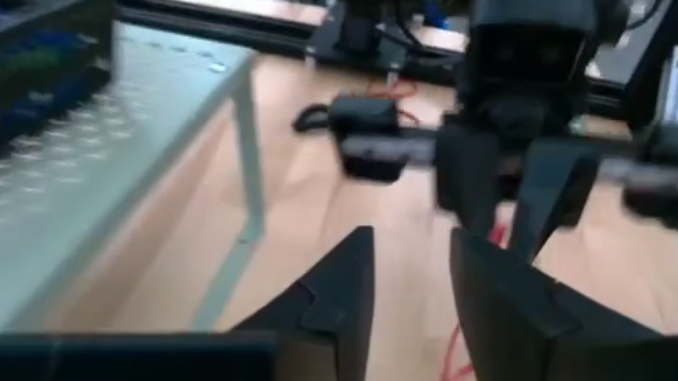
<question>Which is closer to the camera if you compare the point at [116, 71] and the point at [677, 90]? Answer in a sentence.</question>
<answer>The point at [116, 71] is closer.</answer>
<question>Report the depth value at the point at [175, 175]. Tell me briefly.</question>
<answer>Roughly 40.6 centimetres.</answer>
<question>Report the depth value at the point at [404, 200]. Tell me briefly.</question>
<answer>40.3 centimetres.</answer>
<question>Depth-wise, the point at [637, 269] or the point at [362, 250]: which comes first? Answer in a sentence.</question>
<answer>That's the point at [362, 250].</answer>
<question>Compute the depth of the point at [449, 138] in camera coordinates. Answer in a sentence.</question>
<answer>The camera is 19.5 centimetres from the point at [449, 138].</answer>
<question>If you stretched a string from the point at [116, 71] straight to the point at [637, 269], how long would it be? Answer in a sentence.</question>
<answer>I get 41.2 centimetres.</answer>
